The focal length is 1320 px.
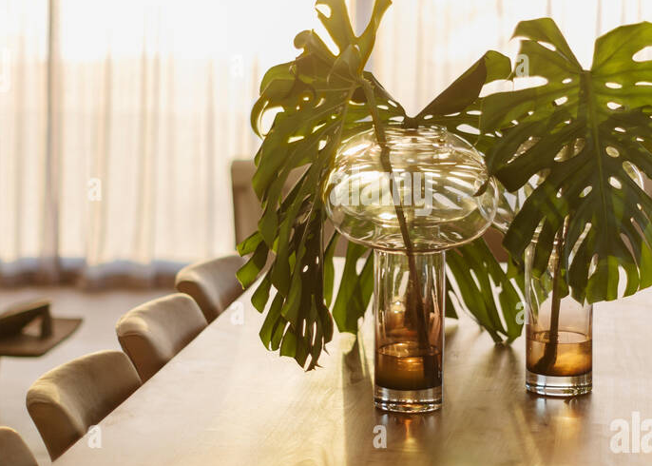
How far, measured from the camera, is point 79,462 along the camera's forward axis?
74.7 inches

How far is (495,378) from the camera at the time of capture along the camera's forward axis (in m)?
2.32

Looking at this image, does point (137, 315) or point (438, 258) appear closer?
point (438, 258)

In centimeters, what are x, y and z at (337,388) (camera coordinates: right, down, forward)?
(2, 27, 229)

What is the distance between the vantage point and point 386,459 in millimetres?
1897

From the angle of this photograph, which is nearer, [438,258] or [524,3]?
[438,258]

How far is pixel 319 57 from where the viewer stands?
219 centimetres

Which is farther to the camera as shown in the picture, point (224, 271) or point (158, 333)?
point (224, 271)

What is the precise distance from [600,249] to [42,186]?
4.86 meters

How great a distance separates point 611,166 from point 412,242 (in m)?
0.34

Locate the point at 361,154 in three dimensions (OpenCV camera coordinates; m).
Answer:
(0.05, -0.12, 2.01)

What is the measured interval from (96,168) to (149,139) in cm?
30

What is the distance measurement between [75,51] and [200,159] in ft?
2.60

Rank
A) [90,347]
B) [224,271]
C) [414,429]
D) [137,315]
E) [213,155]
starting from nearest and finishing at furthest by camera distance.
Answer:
[414,429] → [137,315] → [224,271] → [90,347] → [213,155]

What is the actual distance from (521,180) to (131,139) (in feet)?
14.9

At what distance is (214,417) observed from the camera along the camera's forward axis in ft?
6.98

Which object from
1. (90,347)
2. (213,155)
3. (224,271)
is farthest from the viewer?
(213,155)

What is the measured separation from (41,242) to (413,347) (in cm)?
471

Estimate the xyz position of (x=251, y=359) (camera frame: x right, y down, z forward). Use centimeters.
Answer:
(-14, 24, 249)

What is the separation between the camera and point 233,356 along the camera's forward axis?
252 centimetres

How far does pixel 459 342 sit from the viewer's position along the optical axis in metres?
2.59

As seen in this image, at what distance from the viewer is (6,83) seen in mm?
6482

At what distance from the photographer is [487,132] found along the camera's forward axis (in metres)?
2.15
